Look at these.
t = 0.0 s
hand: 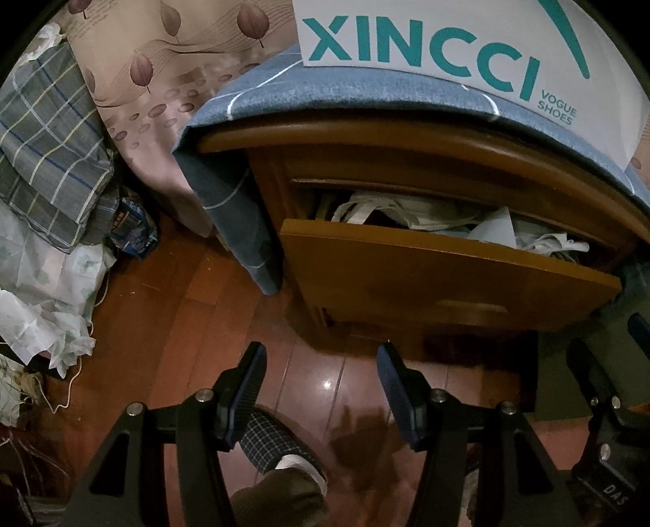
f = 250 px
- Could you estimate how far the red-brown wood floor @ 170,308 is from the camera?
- approximately 24.0 in
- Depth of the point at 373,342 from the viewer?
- approximately 20.4 in
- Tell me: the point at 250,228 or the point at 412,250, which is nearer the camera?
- the point at 412,250
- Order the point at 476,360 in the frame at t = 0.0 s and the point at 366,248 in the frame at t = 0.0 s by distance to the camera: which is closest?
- the point at 366,248 in the frame at t = 0.0 s
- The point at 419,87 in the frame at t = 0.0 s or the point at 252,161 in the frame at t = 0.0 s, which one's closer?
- the point at 419,87 in the frame at t = 0.0 s
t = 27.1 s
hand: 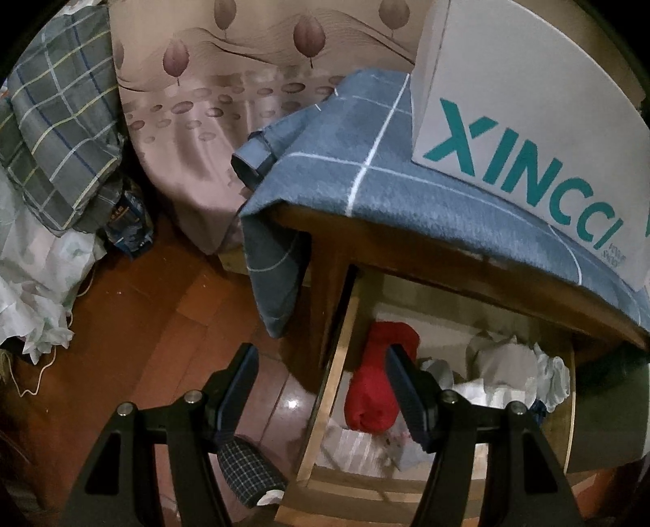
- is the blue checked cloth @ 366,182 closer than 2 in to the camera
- no
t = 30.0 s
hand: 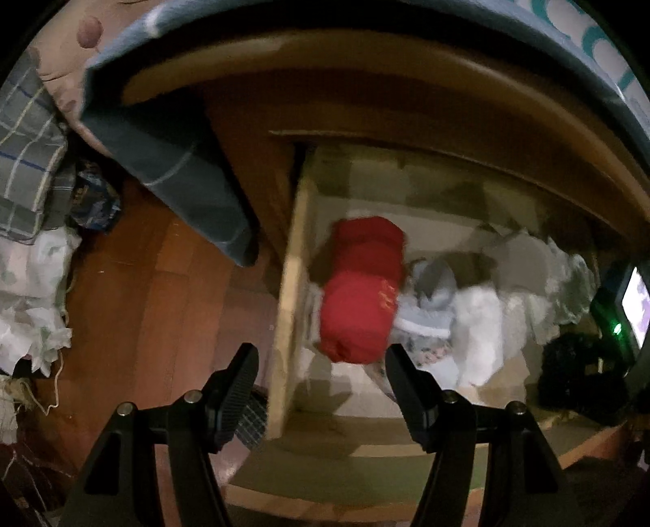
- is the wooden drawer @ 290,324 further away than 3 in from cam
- yes
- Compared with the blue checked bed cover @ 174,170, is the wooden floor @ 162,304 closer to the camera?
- no
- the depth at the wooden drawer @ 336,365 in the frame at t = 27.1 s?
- approximately 8.5 in
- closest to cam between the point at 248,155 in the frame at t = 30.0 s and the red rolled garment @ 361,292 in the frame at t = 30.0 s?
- the point at 248,155 in the frame at t = 30.0 s
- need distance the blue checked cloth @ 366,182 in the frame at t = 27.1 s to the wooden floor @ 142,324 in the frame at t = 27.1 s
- approximately 27.3 in
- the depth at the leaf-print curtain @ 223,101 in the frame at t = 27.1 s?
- approximately 13.9 in
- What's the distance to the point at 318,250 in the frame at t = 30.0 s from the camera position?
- approximately 9.6 in
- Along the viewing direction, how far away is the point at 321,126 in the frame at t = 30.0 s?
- approximately 4.4 in
